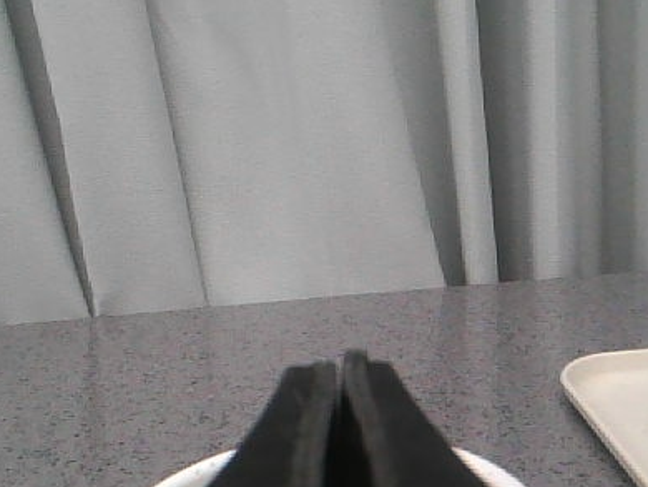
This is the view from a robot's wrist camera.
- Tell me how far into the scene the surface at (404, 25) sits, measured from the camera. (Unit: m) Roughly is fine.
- 0.62 m from the camera.
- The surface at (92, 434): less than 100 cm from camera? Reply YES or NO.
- YES
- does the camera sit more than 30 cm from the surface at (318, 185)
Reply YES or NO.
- YES
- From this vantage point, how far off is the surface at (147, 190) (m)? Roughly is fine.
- Depth: 0.62 m.
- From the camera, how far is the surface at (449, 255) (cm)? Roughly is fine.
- Looks like 66 cm.
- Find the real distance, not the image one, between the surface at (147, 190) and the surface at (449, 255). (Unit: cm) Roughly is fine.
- I get 24 cm.
